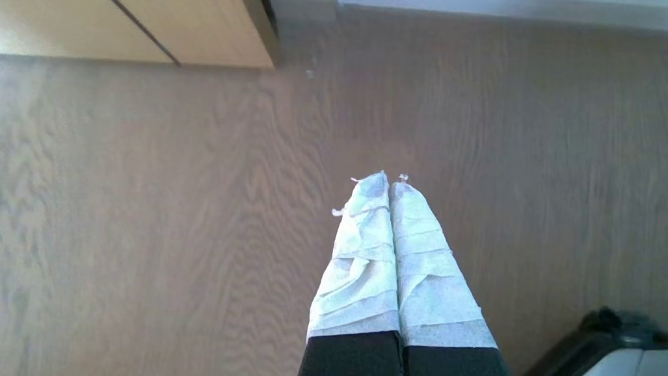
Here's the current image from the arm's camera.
Is a light wood panel visible? Answer yes or no.
Answer: Yes.
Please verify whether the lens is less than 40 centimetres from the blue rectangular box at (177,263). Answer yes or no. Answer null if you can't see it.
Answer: null
What depth would a depth sensor at the camera report for the point at (135,139), in cm?
Answer: About 71.0 centimetres.
